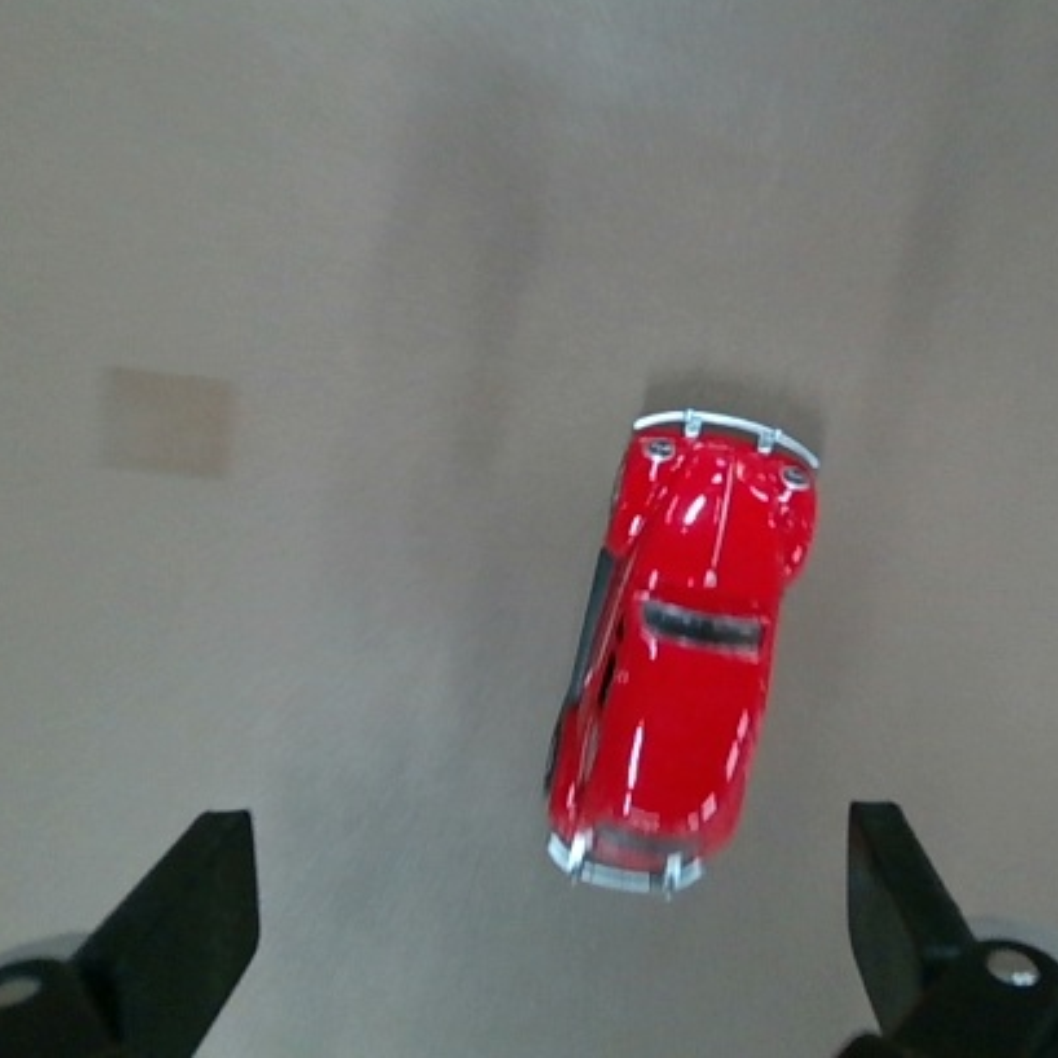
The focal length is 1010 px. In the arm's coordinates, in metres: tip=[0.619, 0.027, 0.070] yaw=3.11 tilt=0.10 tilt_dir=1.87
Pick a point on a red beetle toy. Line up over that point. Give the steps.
Red beetle toy: at (679, 650)
Going straight down, the gripper lands at: (566, 666)
Error right in the picture ≈ 0.024 m
Error up in the picture ≈ 0.012 m
Picture right, in the arm's axes = (cos(yaw), sin(yaw)) = (cos(3.11), sin(3.11)) = (-1.000, 0.032)
Picture up, in the arm's axes = (-sin(yaw), cos(yaw)) = (-0.032, -1.000)
Move = error right × picture right + error up × picture up = 0.024 × (-1.000, 0.032) + 0.012 × (-0.032, -1.000) = (-0.024, -0.011) m
New position = tip + move = (0.619, 0.027) + (-0.024, -0.011) = (0.595, 0.016) m
Length of the move = √((-0.024)² + (-0.011)²) = 0.026 m
Lined up before moving (within 0.02 m)? 0.026 ≥ 0.02, so no
